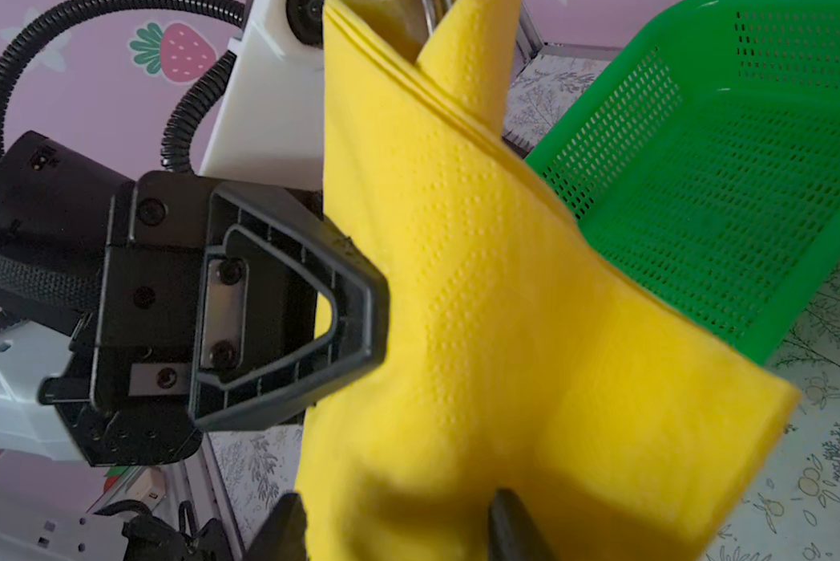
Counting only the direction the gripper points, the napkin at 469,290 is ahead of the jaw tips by 0.014 m.
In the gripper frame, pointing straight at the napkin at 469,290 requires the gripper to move up.
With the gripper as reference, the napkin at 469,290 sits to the right.
